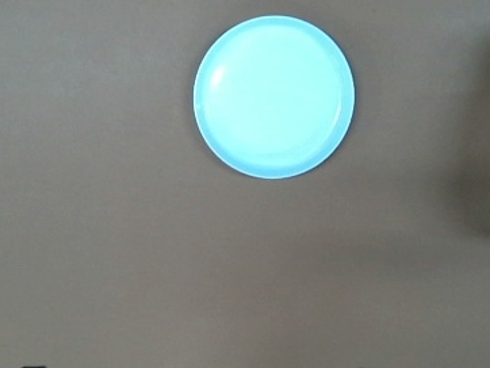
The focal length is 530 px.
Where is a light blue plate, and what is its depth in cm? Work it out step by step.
Pixel: (275, 87)
Endpoints: (274, 16), (274, 177)
Span in the image = 177 − 16 = 161 px
Actual span ≈ 18.4 cm
Depth = focal length × actual span / span in the image = 530 × 18.4 / 161 = 60.6 cm
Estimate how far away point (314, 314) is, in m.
0.67
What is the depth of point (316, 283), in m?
0.66
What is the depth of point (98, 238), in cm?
66.4
